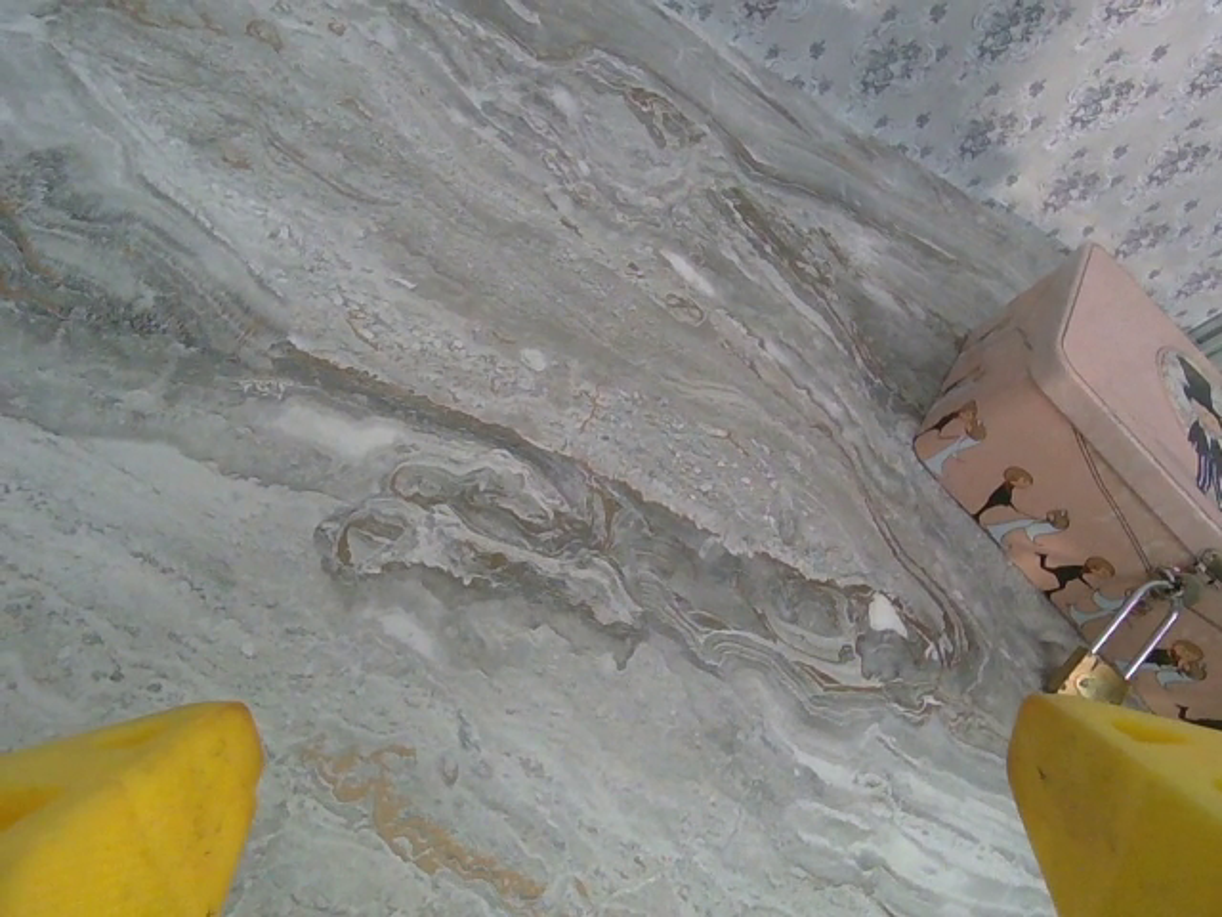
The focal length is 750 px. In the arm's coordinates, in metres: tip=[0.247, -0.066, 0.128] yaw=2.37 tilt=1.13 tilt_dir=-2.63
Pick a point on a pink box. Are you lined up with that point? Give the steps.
Pink box: at (1072, 430)
Where the gripper would land if it went straight down: (376, 848)
Gap right in the image ≈ 0.258 m
Gap up in the image ≈ 0.176 m
Image right, in the arm's axes = (cos(yaw), sin(yaw)) = (cos(2.37), sin(2.37)) = (-0.717, 0.697)
Image up, in the arm's axes = (-sin(yaw), cos(yaw)) = (-0.697, -0.717)
Move = gap right × image right + gap up × image up = 0.258 × (-0.717, 0.697) + 0.176 × (-0.697, -0.717) = (-0.308, 0.054) m
Goal = tip + move = (0.247, -0.066) + (-0.308, 0.054) = (-0.061, -0.012) m
Length of the move = √((-0.308)² + 0.054²) = 0.313 m
Lined up (within 0.02 m)? 0.313 ≥ 0.02, so no
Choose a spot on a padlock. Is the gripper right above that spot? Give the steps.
Padlock: at (1089, 677)
Where the gripper would land if it went straight down: (376, 848)
Gap right in the image ≈ 0.300 m
Gap up in the image ≈ 0.086 m
Image right, in the arm's axes = (cos(yaw), sin(yaw)) = (cos(2.37), sin(2.37)) = (-0.717, 0.697)
Image up, in the arm's axes = (-sin(yaw), cos(yaw)) = (-0.697, -0.717)
Move = gap right × image right + gap up × image up = 0.300 × (-0.717, 0.697) + 0.086 × (-0.697, -0.717) = (-0.275, 0.147) m
Goal = tip + move = (0.247, -0.066) + (-0.275, 0.147) = (-0.028, 0.081) m
Length of the move = √((-0.275)² + 0.147²) = 0.312 m
Lined up (within 0.02 m)? 0.312 ≥ 0.02, so no
